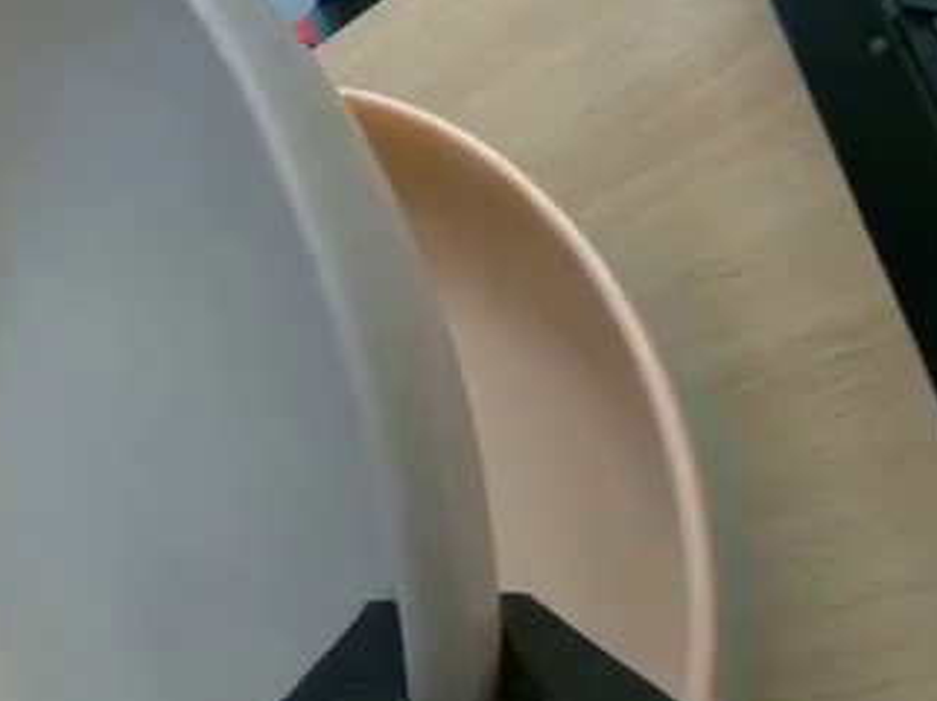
The up/down offset of the white plate at pixel <147, 384> from the tool axis, in the gripper's frame, is 1.6cm up.
The approach depth from the fingertips to the white plate at pixel <147, 384> is about 5.3cm.
Relative to the end effector, the white plate at pixel <147, 384> falls on the left.
